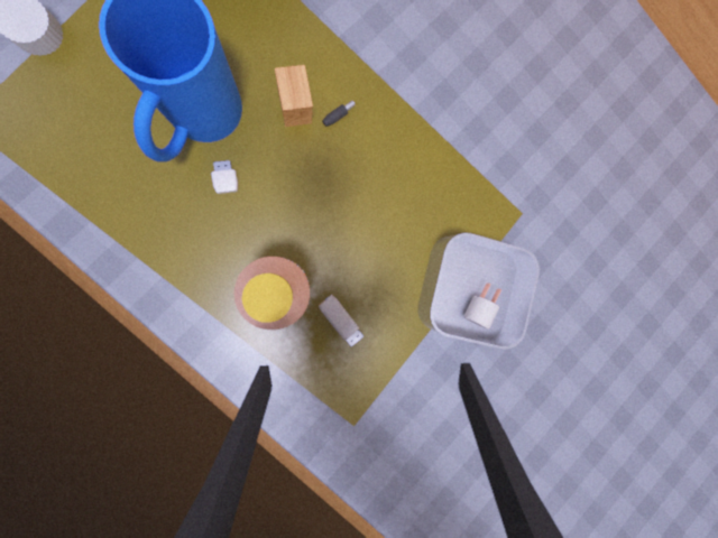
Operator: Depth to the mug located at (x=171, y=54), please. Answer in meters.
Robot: 0.282
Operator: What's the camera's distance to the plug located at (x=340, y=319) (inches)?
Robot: 13.0
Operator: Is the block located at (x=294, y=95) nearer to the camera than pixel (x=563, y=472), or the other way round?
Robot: block located at (x=294, y=95)
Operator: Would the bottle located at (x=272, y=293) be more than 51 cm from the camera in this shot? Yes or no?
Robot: no
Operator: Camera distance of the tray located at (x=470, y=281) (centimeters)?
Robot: 35.7
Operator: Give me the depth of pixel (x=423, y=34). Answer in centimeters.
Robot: 35.0
